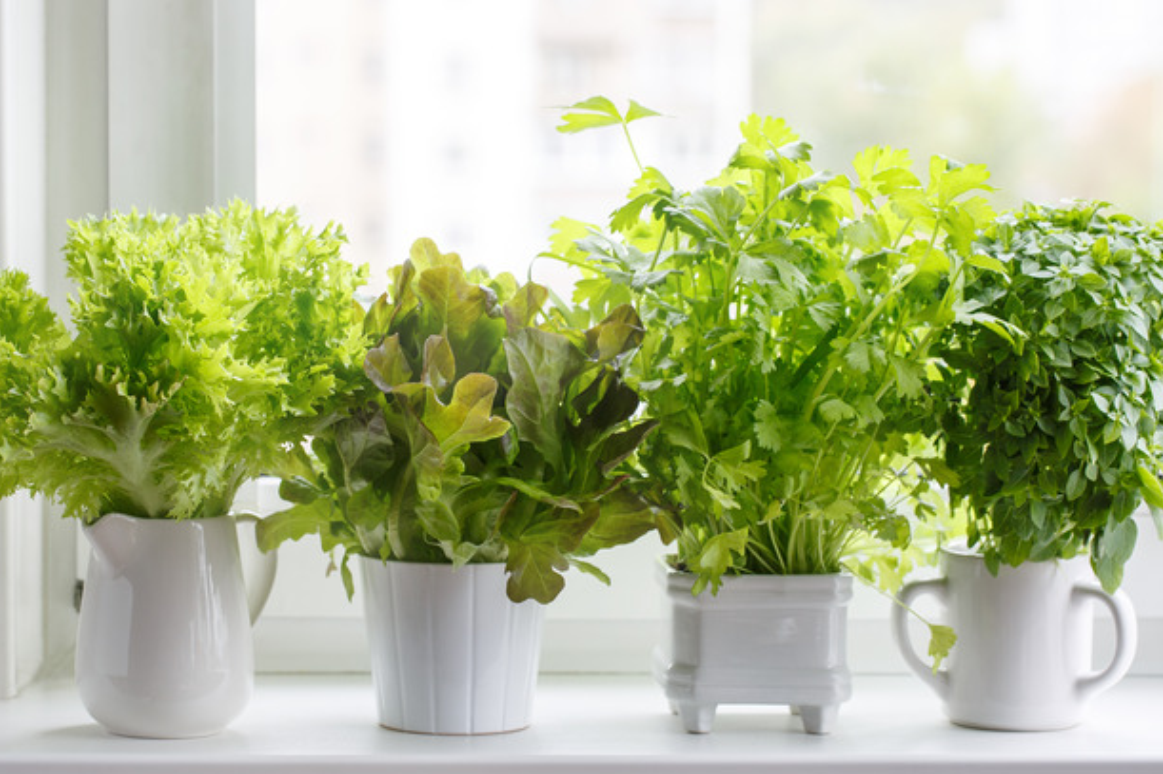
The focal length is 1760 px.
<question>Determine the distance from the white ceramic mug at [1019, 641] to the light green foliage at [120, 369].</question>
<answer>About 53.8 centimetres.</answer>
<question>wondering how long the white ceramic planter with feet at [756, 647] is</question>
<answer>Approximately 11.0 centimetres.</answer>
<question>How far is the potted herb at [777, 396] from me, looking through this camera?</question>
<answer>It's 99.8 centimetres away.</answer>
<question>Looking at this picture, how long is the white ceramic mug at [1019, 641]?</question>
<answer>Best guess, 14.3 centimetres.</answer>
